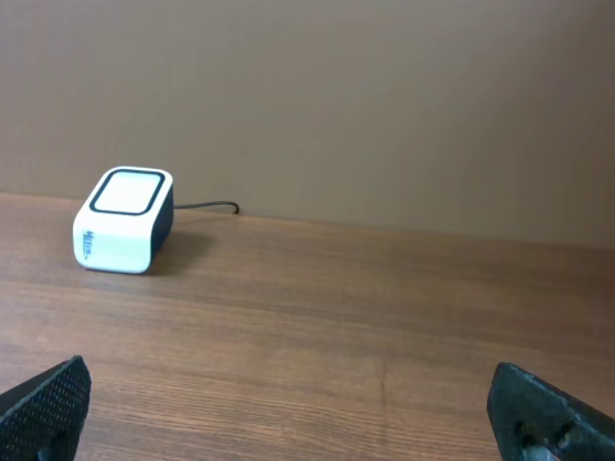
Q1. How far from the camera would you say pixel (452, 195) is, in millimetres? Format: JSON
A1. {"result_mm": 618}

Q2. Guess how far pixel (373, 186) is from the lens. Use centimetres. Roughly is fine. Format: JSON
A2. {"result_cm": 62}

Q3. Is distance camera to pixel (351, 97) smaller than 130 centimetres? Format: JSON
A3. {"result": true}

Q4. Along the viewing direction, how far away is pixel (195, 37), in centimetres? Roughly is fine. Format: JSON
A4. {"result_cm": 53}

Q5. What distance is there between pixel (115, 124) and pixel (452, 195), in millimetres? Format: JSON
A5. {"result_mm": 502}

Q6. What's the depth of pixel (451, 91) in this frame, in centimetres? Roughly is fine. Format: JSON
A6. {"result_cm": 55}

